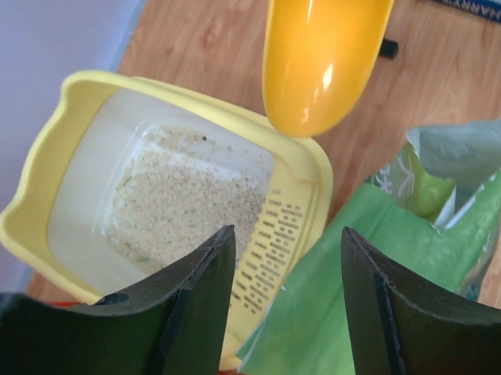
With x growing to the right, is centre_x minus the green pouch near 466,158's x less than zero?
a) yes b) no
a

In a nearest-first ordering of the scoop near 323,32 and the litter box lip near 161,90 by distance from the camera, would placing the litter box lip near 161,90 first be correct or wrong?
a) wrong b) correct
a

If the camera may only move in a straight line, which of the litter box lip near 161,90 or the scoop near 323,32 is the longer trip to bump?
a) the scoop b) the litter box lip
b

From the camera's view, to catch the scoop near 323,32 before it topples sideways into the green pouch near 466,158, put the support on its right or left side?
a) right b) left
a

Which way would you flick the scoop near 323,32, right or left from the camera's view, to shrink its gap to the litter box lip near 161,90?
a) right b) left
b

